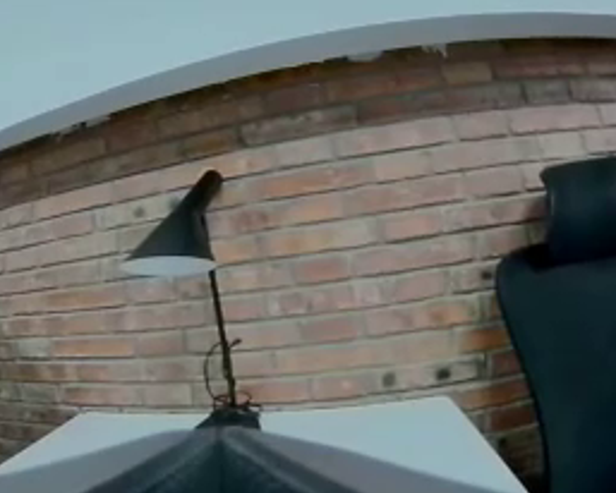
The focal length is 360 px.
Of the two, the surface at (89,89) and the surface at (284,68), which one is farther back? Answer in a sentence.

The farther one is the surface at (284,68).

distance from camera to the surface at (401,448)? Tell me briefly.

53.5 cm, roughly.

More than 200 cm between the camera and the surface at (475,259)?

no

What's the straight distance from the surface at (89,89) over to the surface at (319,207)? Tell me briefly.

Just about 52.5 cm.

